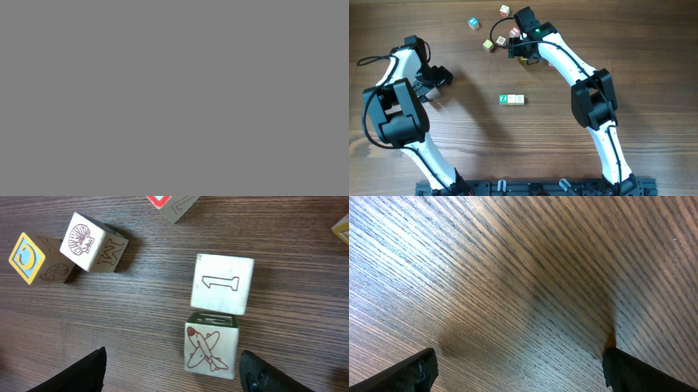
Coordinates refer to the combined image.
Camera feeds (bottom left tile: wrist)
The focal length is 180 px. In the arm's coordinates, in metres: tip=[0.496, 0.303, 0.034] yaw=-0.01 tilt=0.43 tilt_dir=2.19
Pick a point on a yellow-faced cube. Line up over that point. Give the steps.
Yellow-faced cube: pixel (30, 258)
Where the gripper would land: (187, 334)
Gap right in the image ≈ -0.115 m
Gap up in the image ≈ 0.057 m
Image right, in the arm's axes = (cos(yaw), sin(yaw)) = (cos(-0.01), sin(-0.01)) = (1.000, -0.010)
Image up, in the arm's axes = (-sin(yaw), cos(yaw)) = (0.010, 1.000)
Move = gap right · image right + gap up · image up = -0.115 · (1.000, -0.010) + 0.057 · (0.010, 1.000) = (-0.114, 0.058) m
Goal = tip + move = (0.496, 0.303) + (-0.114, 0.058) = (0.382, 0.361) m
Distance to move = √((-0.114)² + 0.058²) = 0.128 m
Lined up to begin with (within 0.02 m)? 0.128 ≥ 0.02, so no
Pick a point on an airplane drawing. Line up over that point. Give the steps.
Airplane drawing: pixel (205, 346)
Where the gripper would land: (187, 334)
Gap right in the image ≈ 0.016 m
Gap up in the image ≈ 0.004 m
Image right, in the arm's axes = (cos(yaw), sin(yaw)) = (cos(-0.01), sin(-0.01)) = (1.000, -0.010)
Image up, in the arm's axes = (-sin(yaw), cos(yaw)) = (0.010, 1.000)
Move = gap right · image right + gap up · image up = 0.016 · (1.000, -0.010) + 0.004 · (0.010, 1.000) = (0.016, 0.004) m
Goal = tip + move = (0.496, 0.303) + (0.016, 0.004) = (0.512, 0.307) m
Distance to move = √(0.016² + 0.004²) = 0.016 m
Lined up to begin with (within 0.02 m)? 0.016 < 0.02, so yes
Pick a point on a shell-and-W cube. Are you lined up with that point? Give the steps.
Shell-and-W cube: pixel (93, 242)
Where the gripper would land: (187, 334)
Gap right in the image ≈ -0.057 m
Gap up in the image ≈ 0.065 m
Image right, in the arm's axes = (cos(yaw), sin(yaw)) = (cos(-0.01), sin(-0.01)) = (1.000, -0.010)
Image up, in the arm's axes = (-sin(yaw), cos(yaw)) = (0.010, 1.000)
Move = gap right · image right + gap up · image up = -0.057 · (1.000, -0.010) + 0.065 · (0.010, 1.000) = (-0.056, 0.066) m
Goal = tip + move = (0.496, 0.303) + (-0.056, 0.066) = (0.440, 0.369) m
Distance to move = √((-0.056)² + 0.066²) = 0.087 m
Lined up (within 0.02 m)? 0.087 ≥ 0.02, so no
